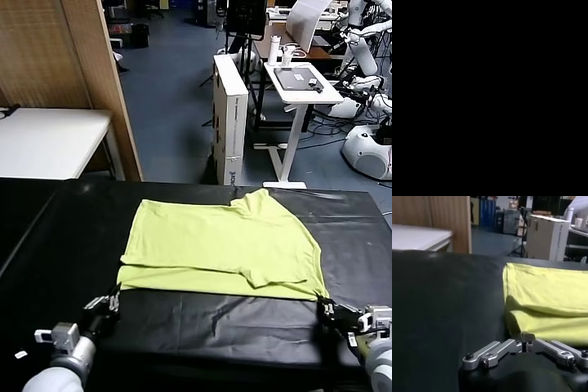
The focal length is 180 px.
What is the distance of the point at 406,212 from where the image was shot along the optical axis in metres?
1.327

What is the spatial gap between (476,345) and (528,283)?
0.713ft

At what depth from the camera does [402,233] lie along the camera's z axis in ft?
3.120

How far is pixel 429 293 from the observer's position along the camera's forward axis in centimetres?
35.9

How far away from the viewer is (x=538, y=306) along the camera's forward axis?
0.277 metres

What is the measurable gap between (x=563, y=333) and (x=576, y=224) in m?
1.823

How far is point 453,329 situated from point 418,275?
230mm

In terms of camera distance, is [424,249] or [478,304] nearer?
[478,304]

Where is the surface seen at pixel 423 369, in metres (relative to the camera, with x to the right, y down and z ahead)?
(-0.073, 0.084, 0.204)

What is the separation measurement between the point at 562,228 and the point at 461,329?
3.651ft

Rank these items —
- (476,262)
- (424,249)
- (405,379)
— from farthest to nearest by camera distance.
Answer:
(424,249)
(476,262)
(405,379)

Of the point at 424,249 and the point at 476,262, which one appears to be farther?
the point at 424,249

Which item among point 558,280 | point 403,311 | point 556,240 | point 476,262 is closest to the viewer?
point 403,311

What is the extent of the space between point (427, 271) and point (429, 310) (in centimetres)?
18.1

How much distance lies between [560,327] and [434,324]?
193mm

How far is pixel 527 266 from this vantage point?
503mm

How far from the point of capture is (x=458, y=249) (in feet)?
3.832

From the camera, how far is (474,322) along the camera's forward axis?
27.8 cm

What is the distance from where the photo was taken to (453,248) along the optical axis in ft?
3.946

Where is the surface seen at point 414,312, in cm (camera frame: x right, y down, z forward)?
(-12.1, 3.1, 30.2)

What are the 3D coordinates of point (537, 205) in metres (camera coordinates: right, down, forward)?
(0.575, -1.075, 2.067)

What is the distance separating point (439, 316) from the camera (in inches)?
11.58
